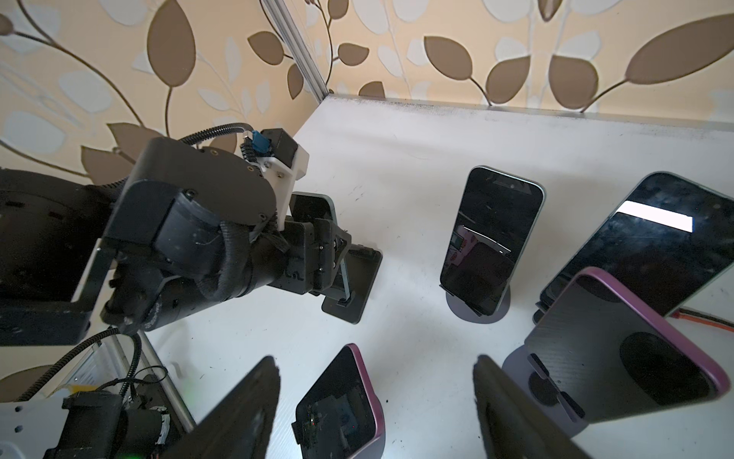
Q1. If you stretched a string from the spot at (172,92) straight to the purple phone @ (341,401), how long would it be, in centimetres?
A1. Best guess: 63.7 centimetres.

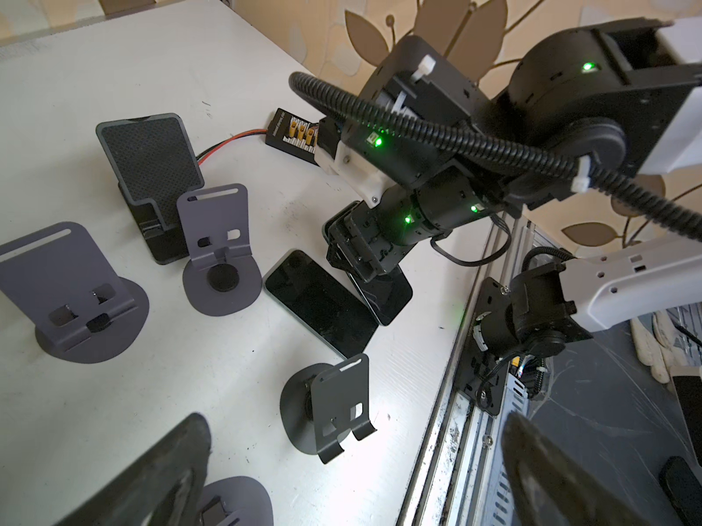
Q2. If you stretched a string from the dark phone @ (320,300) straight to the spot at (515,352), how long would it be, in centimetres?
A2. Best guess: 26.4 centimetres.

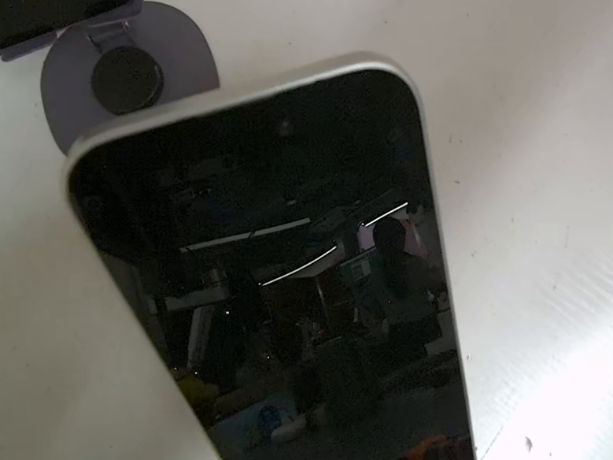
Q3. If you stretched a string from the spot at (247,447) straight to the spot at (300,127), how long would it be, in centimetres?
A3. Best guess: 8.7 centimetres.

